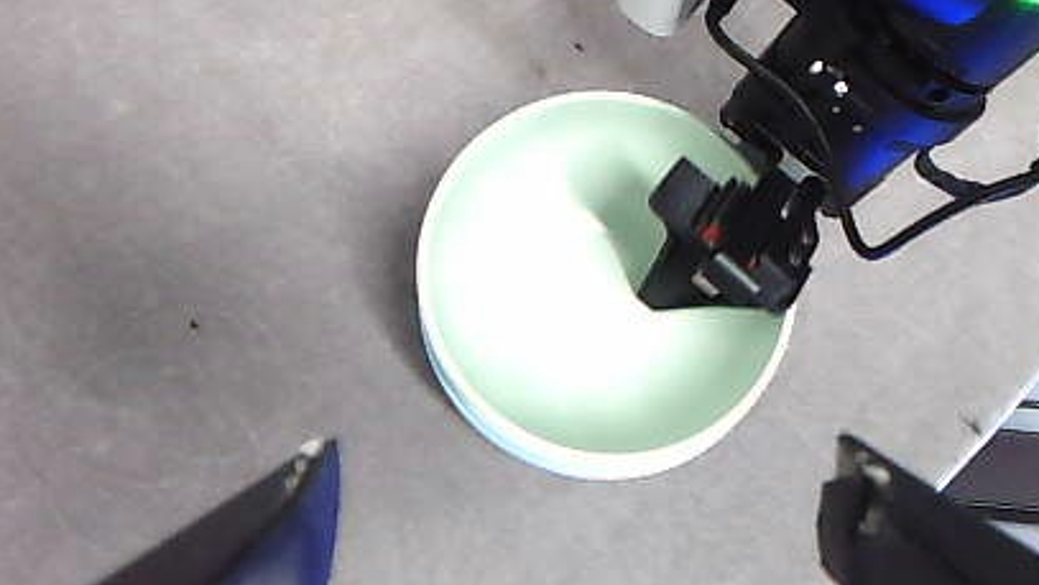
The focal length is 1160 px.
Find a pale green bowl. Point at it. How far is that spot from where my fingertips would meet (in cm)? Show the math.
Where the fingertips would meet: at (584, 478), depth ≈ 13.3 cm
Pale green bowl: at (542, 236), depth ≈ 46.5 cm
Forward = object depth - fingertip depth = 46.5 - 13.3 = 33.2 cm
Right of the fingertips ≈ -1.7 cm
Down from the fingertips ≈ -3.0 cm
Total distance = √(forward² + right² + down²) = √(33.2² + (-1.7)² + (-3.0)²) = 33.4 cm
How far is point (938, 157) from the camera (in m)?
0.567
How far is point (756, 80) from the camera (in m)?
0.406
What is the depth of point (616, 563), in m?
0.455
